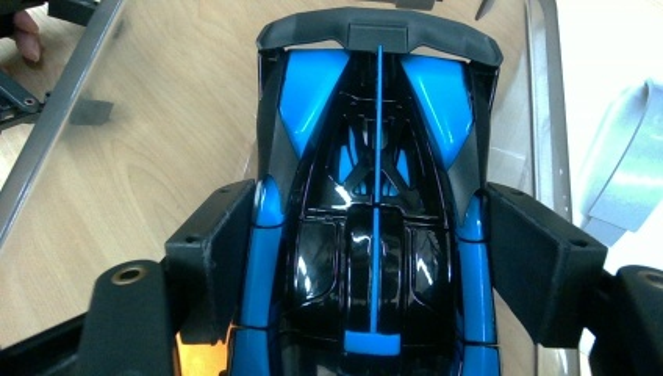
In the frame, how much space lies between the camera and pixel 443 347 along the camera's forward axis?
0.08 metres

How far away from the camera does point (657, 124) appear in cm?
18.5

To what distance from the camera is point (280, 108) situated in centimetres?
9.2

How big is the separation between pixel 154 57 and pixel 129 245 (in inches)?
6.18

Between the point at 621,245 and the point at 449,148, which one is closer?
the point at 449,148

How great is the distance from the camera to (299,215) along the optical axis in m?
0.09

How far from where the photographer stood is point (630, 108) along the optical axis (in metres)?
0.22

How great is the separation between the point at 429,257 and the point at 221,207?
5.2 centimetres

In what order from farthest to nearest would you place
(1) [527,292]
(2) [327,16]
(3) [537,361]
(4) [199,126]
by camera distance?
(4) [199,126] → (3) [537,361] → (2) [327,16] → (1) [527,292]

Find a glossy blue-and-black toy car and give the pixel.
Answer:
(376, 195)

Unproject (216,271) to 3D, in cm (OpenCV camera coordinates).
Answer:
(-2.3, 1.7, 6.9)

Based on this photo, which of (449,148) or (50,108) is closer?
(449,148)

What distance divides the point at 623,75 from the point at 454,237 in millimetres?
259

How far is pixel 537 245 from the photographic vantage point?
72 millimetres

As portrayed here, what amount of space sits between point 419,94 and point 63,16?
31.7cm

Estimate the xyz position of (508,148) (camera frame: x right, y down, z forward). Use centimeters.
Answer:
(12.3, -2.7, 23.4)

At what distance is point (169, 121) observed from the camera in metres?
0.26

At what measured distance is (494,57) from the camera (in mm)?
93
